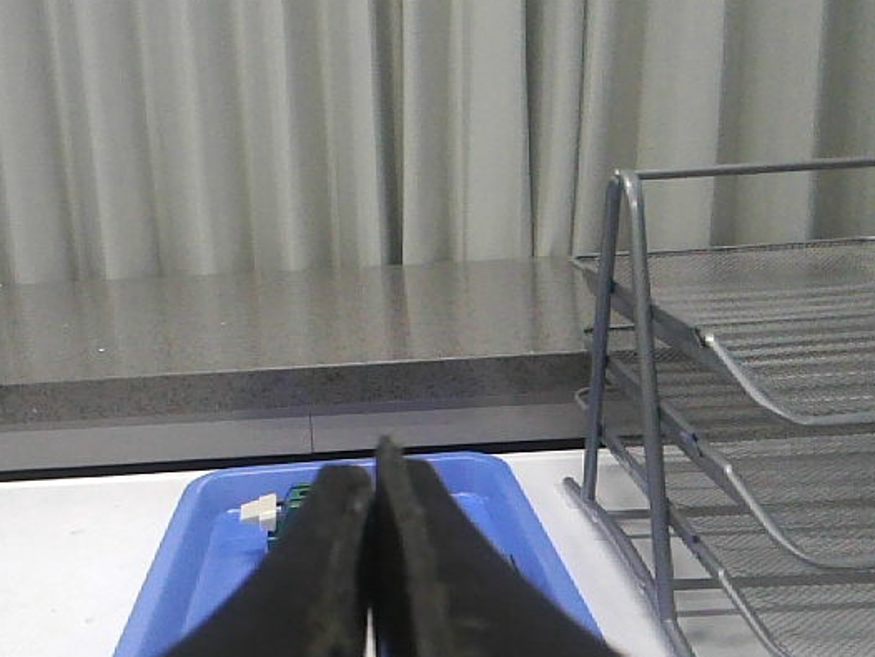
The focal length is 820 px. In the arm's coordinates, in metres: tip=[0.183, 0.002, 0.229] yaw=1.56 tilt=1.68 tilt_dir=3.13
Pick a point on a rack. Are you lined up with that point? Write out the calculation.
Rack: at (767, 395)
Where the gripper would land, going straight down: below the picture
Offset right in the picture ≈ 0.184 m
Offset up in the picture ≈ 0.254 m
Picture right, in the arm's axes = (cos(yaw), sin(yaw)) = (cos(1.56), sin(1.56)) = (0.011, 1.000)
Picture up, in the arm's axes = (-sin(yaw), cos(yaw)) = (-1.000, 0.011)
Move = offset right × picture right + offset up × picture up = 0.184 × (0.011, 1.000) + 0.254 × (-1.000, 0.011) = (-0.252, 0.187) m
Target = tip + move = (0.183, 0.002) + (-0.252, 0.187) = (-0.069, 0.189) m
Distance to move = √((-0.252)² + 0.187²) = 0.314 m
Lined up (within 0.02 m)? 0.314 ≥ 0.02, so no
